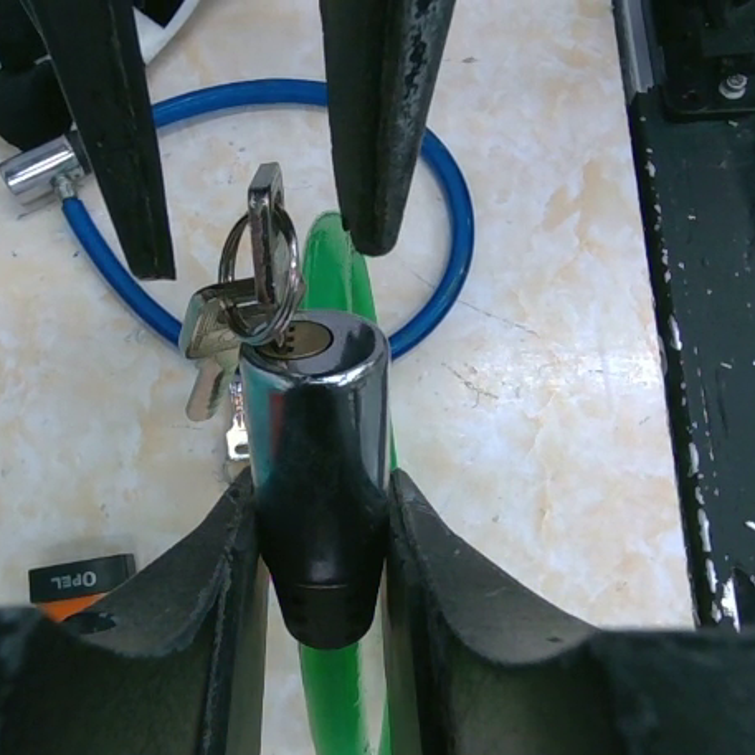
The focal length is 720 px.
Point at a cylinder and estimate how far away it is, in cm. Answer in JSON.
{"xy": [313, 380], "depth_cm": 9.2}
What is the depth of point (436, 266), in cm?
37.6
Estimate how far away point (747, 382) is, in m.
0.347
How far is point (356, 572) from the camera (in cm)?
11.1
